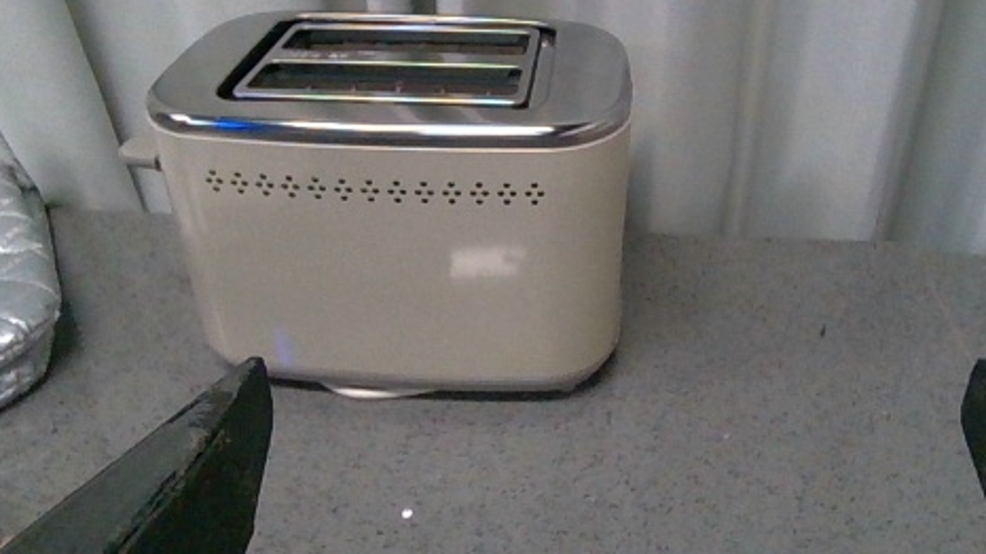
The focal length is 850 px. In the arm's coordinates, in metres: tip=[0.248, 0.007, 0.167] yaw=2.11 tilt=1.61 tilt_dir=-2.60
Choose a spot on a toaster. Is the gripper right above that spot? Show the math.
Toaster: pixel (394, 225)
Going straight down, the gripper lands: below the picture
Offset right in the picture ≈ -0.082 m
Offset up in the picture ≈ 0.287 m
Picture right, in the arm's axes = (cos(yaw), sin(yaw)) = (cos(2.11), sin(2.11)) = (-0.513, 0.858)
Picture up, in the arm's axes = (-sin(yaw), cos(yaw)) = (-0.858, -0.513)
Move = offset right × picture right + offset up × picture up = -0.082 × (-0.513, 0.858) + 0.287 × (-0.858, -0.513) = (-0.204, -0.218) m
Goal = tip + move = (0.248, 0.007) + (-0.204, -0.218) = (0.044, -0.211) m
Distance to move = √((-0.204)² + (-0.218)²) = 0.299 m
Lined up (within 0.02 m)? 0.299 ≥ 0.02, so no
